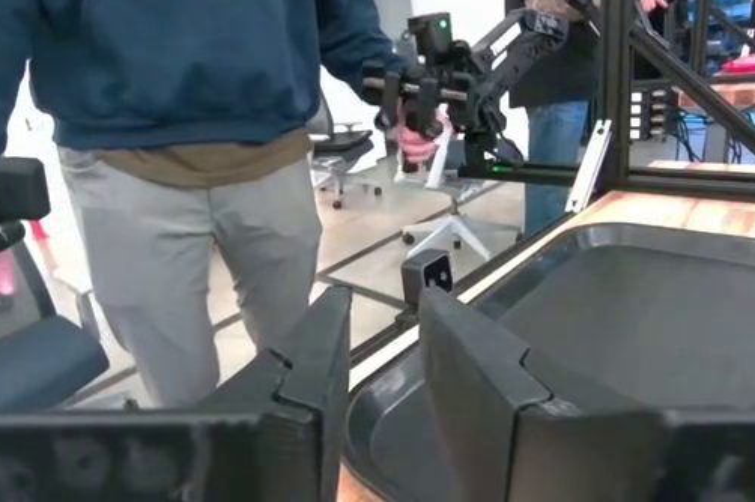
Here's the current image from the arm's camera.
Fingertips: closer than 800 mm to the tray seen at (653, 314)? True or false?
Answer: True.
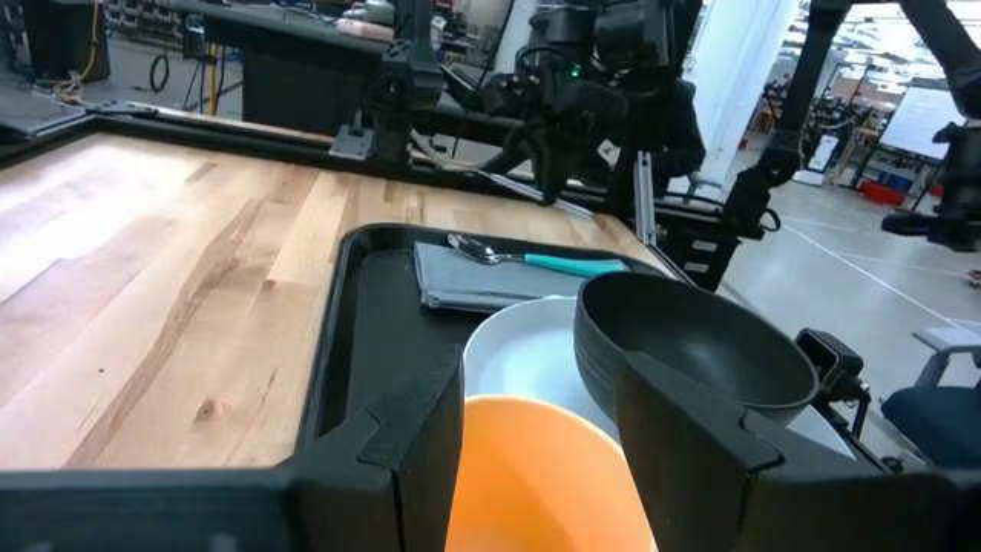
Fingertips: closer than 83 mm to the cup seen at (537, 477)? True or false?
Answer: False.
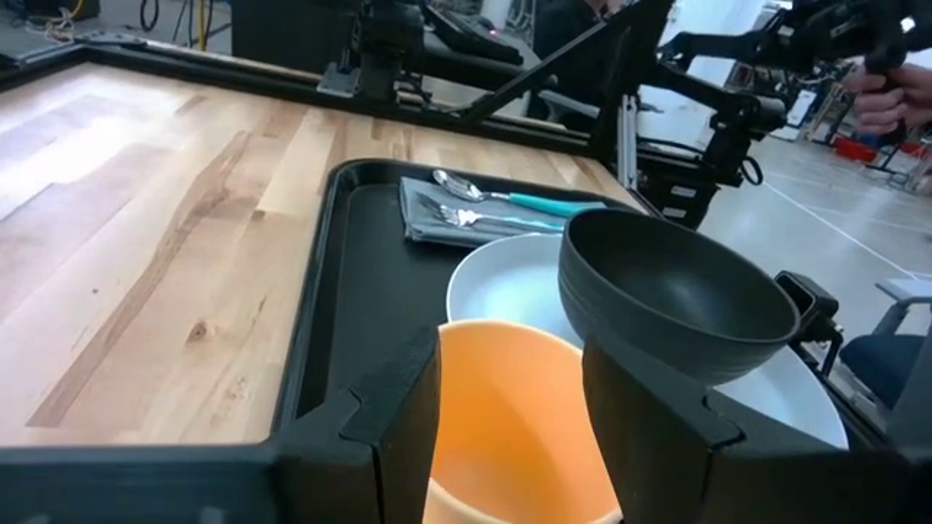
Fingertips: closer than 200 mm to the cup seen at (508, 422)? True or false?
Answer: True.
